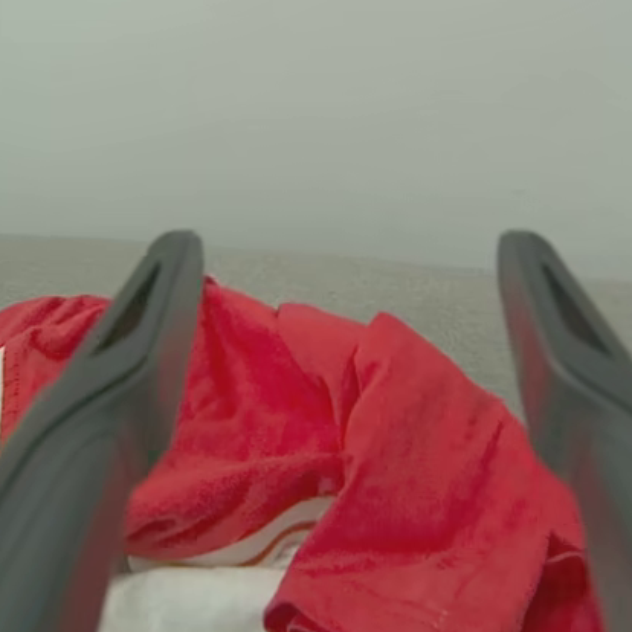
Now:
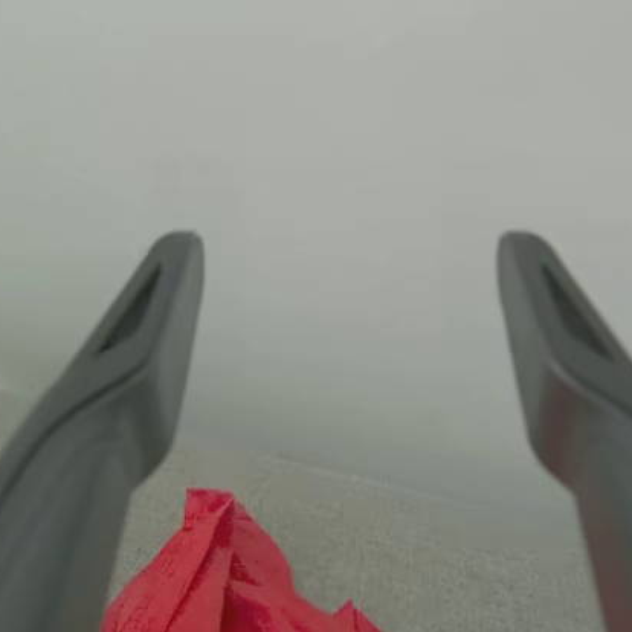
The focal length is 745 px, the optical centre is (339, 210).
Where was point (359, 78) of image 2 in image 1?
out of view
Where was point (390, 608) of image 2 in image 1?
hidden
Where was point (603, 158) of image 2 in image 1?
out of view
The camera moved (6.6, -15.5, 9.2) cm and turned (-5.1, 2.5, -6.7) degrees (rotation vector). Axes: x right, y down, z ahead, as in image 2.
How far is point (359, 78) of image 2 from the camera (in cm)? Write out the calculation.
Same point in image 1: out of view, so can't triangulate
Depth by eye ≈ 46.8 cm
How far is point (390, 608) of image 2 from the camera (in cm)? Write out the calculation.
Same point in image 1: hidden, so can't triangulate
Depth by eye ≈ 34.0 cm
